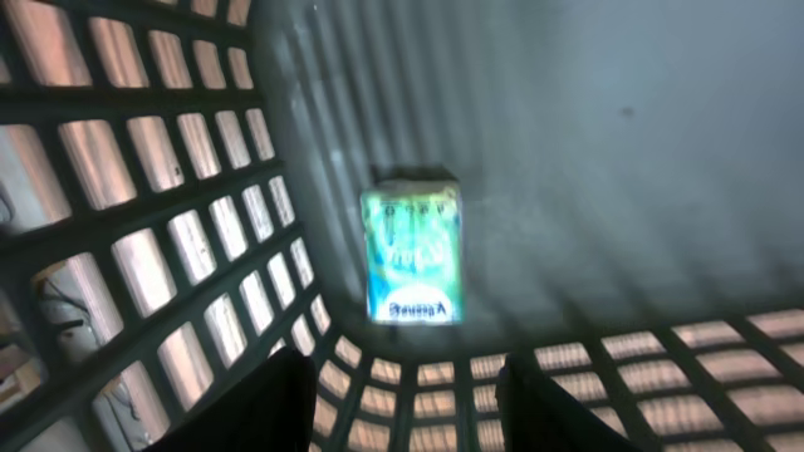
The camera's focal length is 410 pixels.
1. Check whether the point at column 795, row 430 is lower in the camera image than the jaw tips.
yes
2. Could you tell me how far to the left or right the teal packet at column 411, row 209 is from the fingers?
right 4 millimetres
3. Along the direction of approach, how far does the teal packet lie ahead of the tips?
117 millimetres
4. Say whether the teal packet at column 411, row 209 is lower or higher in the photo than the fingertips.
higher
